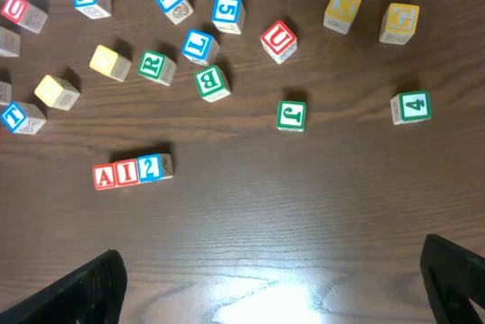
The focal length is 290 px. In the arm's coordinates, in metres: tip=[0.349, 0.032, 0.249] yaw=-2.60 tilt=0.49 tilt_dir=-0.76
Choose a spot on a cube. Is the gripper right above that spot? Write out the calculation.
Cube: at (57, 94)
Where the gripper would land: (293, 198)
Error right in the image ≈ -0.292 m
Error up in the image ≈ 0.126 m
Image right, in the arm's axes = (cos(yaw), sin(yaw)) = (cos(-2.60), sin(-2.60)) = (-0.857, -0.516)
Image up, in the arm's axes = (-sin(yaw), cos(yaw)) = (0.516, -0.857)
Move = error right × image right + error up × image up = -0.292 × (-0.857, -0.516) + 0.126 × (0.516, -0.857) = (0.315, 0.043) m
Goal = tip + move = (0.349, 0.032) + (0.315, 0.043) = (0.664, 0.075) m
Length of the move = √(0.315² + 0.043²) = 0.318 m
Lined up (within 0.02 m)? 0.318 ≥ 0.02, so no
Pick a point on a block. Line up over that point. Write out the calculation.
Block: at (401, 14)
Where the gripper would land: (293, 198)
Error right in the image ≈ 0.114 m
Error up in the image ≈ 0.197 m
Image right, in the arm's axes = (cos(yaw), sin(yaw)) = (cos(-2.60), sin(-2.60)) = (-0.857, -0.516)
Image up, in the arm's axes = (-sin(yaw), cos(yaw)) = (0.516, -0.857)
Move = error right × image right + error up × image up = 0.114 × (-0.857, -0.516) + 0.197 × (0.516, -0.857) = (0.004, -0.228) m
Goal = tip + move = (0.349, 0.032) + (0.004, -0.228) = (0.353, -0.196) m
Length of the move = √(0.004² + (-0.228)²) = 0.228 m
Lined up to begin with (within 0.02 m)? 0.228 ≥ 0.02, so no
